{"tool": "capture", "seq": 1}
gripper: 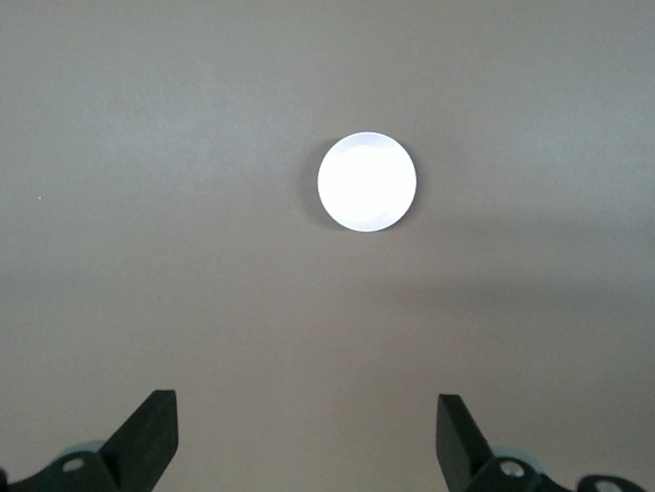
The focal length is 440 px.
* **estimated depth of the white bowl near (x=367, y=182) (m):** 0.571
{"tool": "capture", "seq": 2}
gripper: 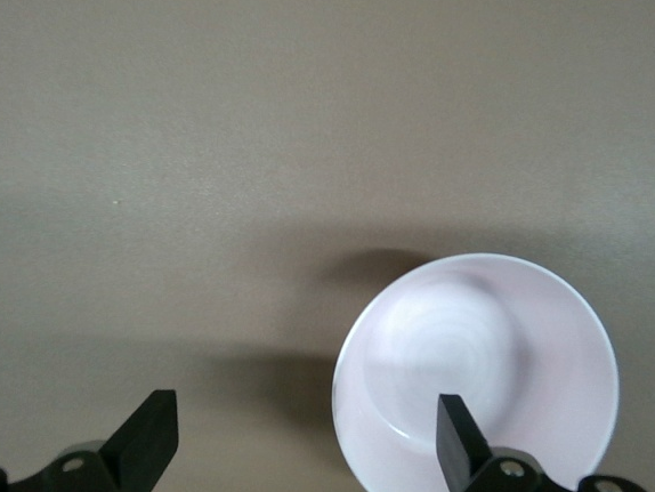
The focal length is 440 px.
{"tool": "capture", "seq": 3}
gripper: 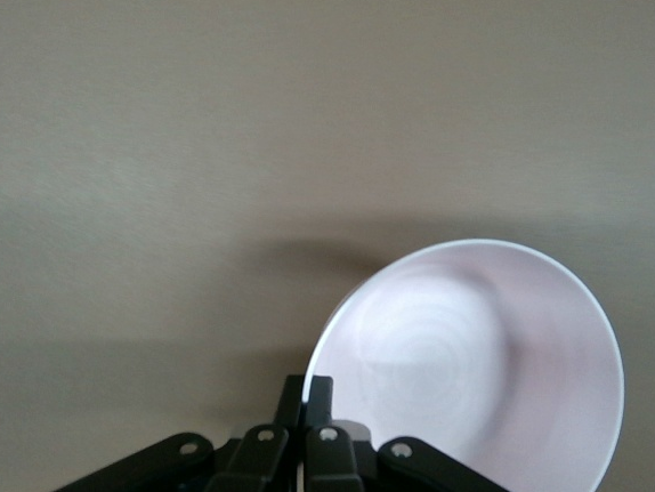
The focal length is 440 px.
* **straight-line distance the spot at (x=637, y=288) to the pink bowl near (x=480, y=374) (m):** 0.111
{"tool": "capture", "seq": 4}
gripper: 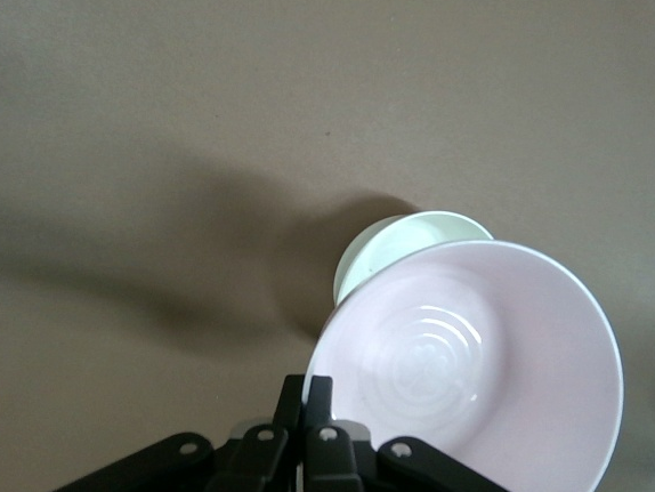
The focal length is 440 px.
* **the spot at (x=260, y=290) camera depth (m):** 0.286
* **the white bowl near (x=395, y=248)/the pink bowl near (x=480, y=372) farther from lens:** white bowl
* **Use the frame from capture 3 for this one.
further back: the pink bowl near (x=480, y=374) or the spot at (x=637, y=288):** spot at (x=637, y=288)
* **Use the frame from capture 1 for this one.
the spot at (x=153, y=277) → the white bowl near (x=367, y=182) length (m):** 0.320
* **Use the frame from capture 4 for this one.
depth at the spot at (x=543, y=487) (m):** 0.163
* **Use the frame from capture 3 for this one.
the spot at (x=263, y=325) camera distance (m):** 0.221
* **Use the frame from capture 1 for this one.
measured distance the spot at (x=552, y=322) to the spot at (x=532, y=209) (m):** 0.159
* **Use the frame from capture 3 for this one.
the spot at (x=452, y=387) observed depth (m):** 0.199
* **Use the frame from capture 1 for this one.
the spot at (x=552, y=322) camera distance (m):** 0.597
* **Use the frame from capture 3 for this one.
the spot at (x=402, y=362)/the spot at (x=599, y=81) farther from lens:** spot at (x=599, y=81)
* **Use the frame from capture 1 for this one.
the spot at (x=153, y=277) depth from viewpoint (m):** 0.613
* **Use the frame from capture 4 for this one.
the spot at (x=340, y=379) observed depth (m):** 0.181
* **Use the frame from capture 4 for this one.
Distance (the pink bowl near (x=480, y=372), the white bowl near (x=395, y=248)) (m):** 0.107
